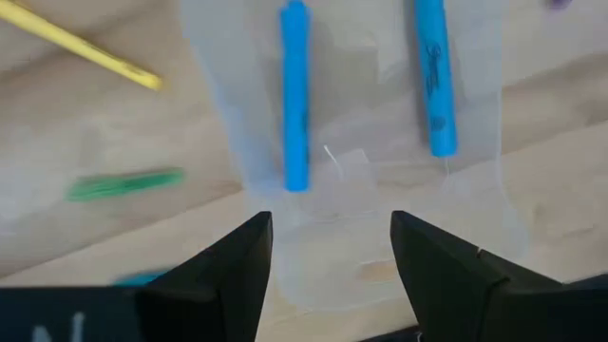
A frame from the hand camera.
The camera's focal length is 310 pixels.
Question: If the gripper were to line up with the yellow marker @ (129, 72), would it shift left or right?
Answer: left

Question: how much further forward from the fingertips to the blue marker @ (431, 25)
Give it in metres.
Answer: about 0.103 metres

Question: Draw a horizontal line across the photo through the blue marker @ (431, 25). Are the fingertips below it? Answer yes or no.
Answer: yes

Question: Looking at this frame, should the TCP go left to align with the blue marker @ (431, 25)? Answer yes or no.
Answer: no

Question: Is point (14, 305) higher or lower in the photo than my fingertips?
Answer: lower

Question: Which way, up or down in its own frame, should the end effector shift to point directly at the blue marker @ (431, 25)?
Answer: up

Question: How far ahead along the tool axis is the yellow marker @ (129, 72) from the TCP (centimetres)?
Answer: about 10.9 centimetres

